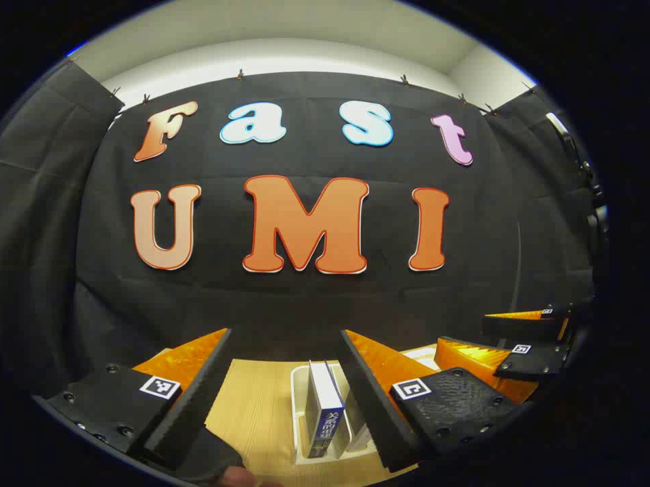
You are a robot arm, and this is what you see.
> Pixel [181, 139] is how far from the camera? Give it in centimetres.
59.6 cm
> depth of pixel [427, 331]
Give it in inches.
28.9 in
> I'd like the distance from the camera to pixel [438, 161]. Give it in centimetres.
69.9 cm
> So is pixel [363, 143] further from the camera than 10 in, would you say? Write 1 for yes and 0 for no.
1
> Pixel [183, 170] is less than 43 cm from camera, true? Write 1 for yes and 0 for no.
0
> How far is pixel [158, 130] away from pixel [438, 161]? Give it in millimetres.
1128 mm
